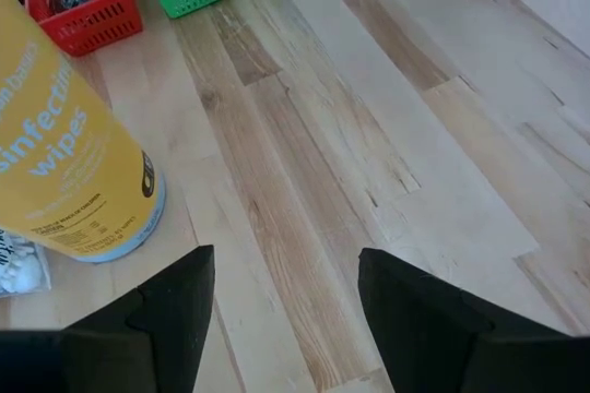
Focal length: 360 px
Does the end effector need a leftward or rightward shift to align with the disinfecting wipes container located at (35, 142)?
I'm going with left.
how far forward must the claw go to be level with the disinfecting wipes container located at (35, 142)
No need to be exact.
Roughly 0.08 m ahead of the tips.
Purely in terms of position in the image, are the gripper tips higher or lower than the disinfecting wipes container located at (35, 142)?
In the image, the gripper tips appear lower than the disinfecting wipes container located at (35, 142).
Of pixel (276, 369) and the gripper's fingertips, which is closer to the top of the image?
The gripper's fingertips are closer to the top edge than pixel (276, 369).
